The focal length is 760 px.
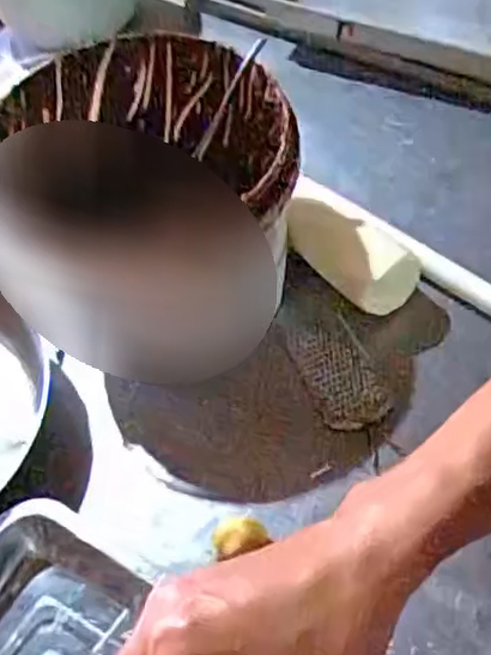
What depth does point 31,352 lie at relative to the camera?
0.656 m

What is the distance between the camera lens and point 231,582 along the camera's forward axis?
272mm

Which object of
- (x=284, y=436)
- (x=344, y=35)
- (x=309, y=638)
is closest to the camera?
(x=309, y=638)

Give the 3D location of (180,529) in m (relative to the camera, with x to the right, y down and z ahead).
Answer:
(-0.049, 0.152, 0.560)

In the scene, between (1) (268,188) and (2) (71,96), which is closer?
(1) (268,188)

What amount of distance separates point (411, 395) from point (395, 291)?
0.278 ft

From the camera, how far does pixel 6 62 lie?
33.24 inches

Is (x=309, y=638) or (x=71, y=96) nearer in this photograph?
(x=309, y=638)

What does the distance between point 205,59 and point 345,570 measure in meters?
0.464

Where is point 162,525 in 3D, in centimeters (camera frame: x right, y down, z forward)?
(-6.3, 15.0, 56.7)

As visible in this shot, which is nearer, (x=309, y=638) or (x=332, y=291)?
(x=309, y=638)

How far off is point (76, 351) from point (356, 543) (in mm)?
435

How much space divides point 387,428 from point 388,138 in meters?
0.319

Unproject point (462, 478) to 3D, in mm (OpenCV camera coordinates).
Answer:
(85, 59, 288)

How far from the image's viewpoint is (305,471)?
22.21 inches

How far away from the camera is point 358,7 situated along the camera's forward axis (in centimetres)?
91.2

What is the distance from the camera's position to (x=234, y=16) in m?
0.914

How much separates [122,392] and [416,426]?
238 mm

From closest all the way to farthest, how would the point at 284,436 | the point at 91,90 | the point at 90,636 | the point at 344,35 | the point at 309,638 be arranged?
the point at 309,638 < the point at 90,636 < the point at 284,436 < the point at 91,90 < the point at 344,35

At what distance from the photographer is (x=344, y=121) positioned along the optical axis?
30.39 inches

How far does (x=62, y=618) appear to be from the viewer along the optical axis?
510 millimetres

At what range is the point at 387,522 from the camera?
281 millimetres

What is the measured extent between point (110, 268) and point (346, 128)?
290mm
